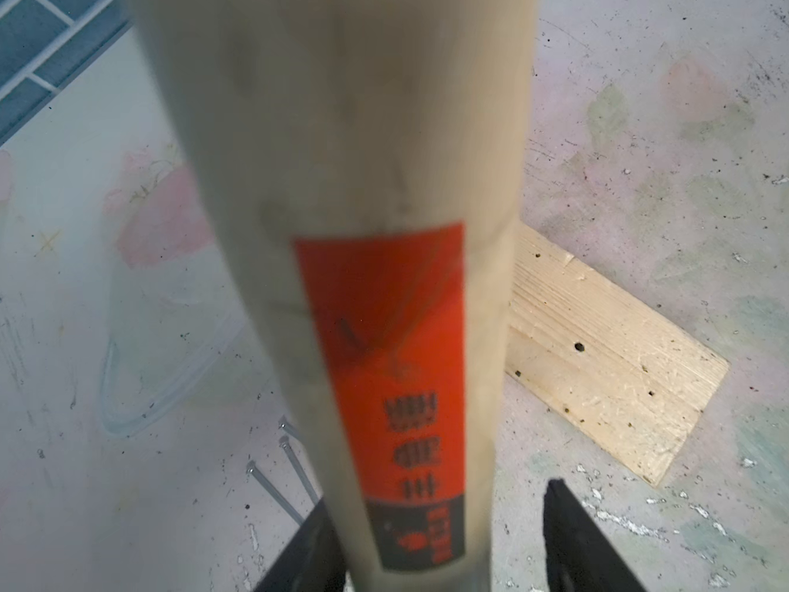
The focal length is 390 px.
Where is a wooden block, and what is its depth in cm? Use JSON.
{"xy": [605, 360], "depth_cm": 22.5}
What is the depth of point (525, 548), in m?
0.248
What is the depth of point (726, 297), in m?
0.260
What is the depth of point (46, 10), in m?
0.339
